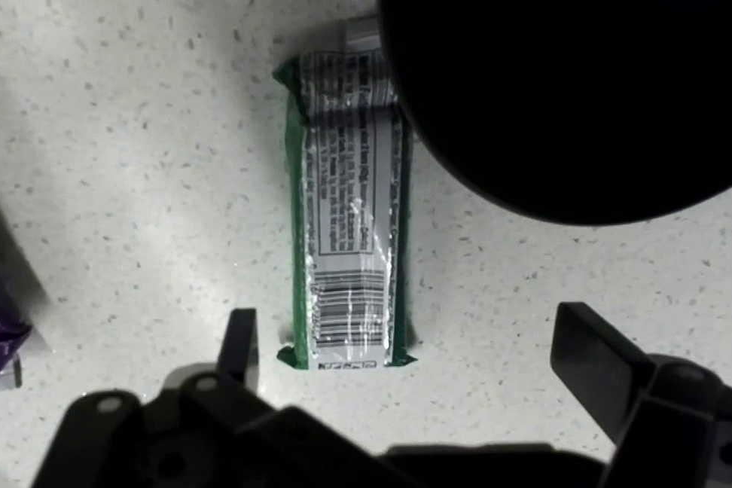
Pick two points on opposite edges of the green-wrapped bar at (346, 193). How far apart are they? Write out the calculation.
Real size ≈ 4.0 cm
Opposite edges: (291, 194), (409, 192)
Size in the image = √((409 - 291)² + (194 - 192)²) = 118 px
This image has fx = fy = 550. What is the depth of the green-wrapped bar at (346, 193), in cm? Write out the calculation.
Depth = focal length · real size / size in the image = 550 · 4.0 / 118 = 18.6 cm
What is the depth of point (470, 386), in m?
0.244
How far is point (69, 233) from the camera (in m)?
0.209
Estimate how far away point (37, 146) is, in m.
0.196
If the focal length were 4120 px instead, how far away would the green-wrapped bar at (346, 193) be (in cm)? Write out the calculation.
Depth = focal length · real size / size in the image = 4120 · 4.0 / 118 = 139.7 cm
